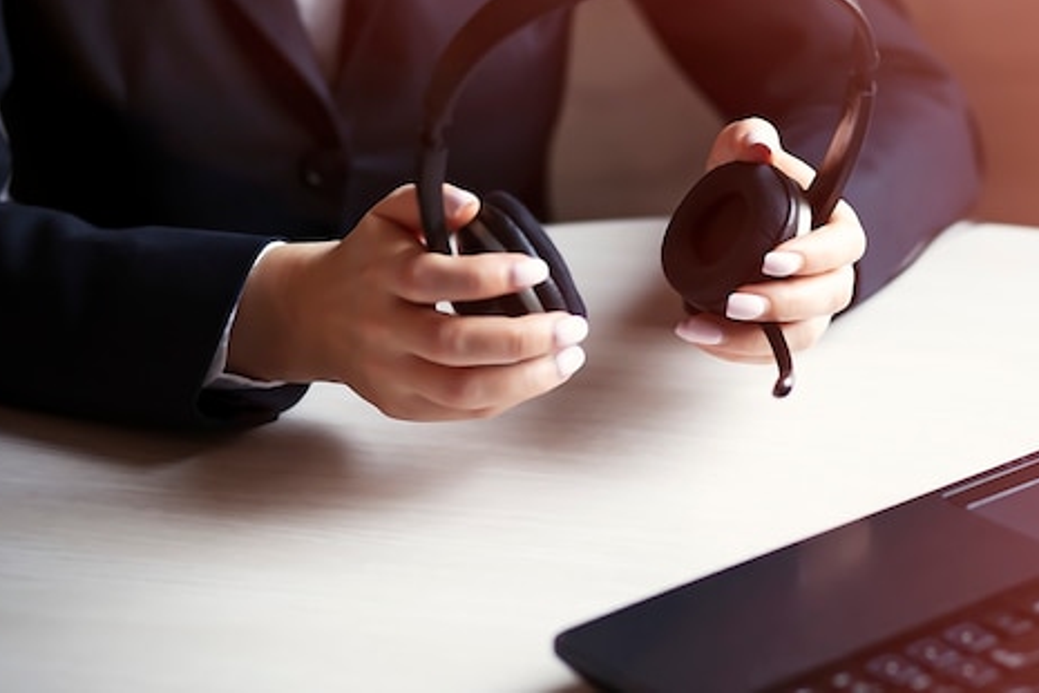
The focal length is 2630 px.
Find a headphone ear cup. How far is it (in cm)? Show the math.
Pixel: (729, 231)
Endpoints: (673, 287), (785, 175)
Apparent span = √((785 − 673)² + (287 − 175)²) = 158 px
Physical span ≈ 6.0 cm
Depth = focal length × physical span ÷ apparent span = 2630 × 6.0 ÷ 158 = 99.9 cm
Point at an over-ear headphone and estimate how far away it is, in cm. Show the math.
Pixel: (722, 195)
Endpoints: (418, 177), (874, 70)
Apparent span = √((874 − 418)² + (177 − 70)²) = 468 px
Physical span ≈ 17.2 cm
Depth = focal length × physical span ÷ apparent span = 2630 × 17.2 ÷ 468 = 96.7 cm
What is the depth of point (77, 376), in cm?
101.4
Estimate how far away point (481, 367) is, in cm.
96.0
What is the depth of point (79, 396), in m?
1.014
